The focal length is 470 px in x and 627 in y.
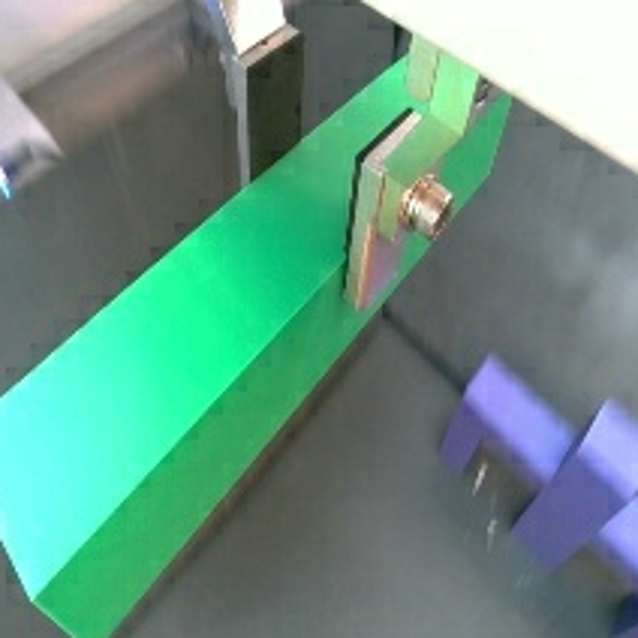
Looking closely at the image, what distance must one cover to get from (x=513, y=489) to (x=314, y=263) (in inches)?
10.85

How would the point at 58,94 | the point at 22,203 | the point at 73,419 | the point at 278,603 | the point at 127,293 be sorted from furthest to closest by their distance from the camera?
the point at 58,94
the point at 278,603
the point at 22,203
the point at 127,293
the point at 73,419

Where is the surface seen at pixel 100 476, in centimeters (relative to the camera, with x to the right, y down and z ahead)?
(-5.2, 2.9, 10.9)

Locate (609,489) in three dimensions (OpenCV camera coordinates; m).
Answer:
(0.154, 0.068, 0.260)

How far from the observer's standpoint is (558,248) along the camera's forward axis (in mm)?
350

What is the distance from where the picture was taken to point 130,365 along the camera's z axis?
12.5 cm

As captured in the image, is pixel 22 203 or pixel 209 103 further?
pixel 209 103

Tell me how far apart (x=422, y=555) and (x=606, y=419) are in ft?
0.437

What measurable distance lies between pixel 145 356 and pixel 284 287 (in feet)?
0.141

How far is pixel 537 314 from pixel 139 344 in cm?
31.4

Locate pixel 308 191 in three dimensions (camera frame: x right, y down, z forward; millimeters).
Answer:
(-4, -34, 165)

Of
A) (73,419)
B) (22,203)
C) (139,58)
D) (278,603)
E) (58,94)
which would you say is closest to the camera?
(73,419)

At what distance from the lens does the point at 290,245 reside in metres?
0.151

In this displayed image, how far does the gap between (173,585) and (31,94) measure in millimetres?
544

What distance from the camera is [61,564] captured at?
99mm

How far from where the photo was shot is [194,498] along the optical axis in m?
0.136

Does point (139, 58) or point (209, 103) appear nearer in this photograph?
point (209, 103)

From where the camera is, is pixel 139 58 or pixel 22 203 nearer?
pixel 22 203

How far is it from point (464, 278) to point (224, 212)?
26.8cm

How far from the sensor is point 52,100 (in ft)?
2.048

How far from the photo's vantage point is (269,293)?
14.1 centimetres

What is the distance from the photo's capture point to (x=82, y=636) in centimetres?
11.9

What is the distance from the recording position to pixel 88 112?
664 millimetres
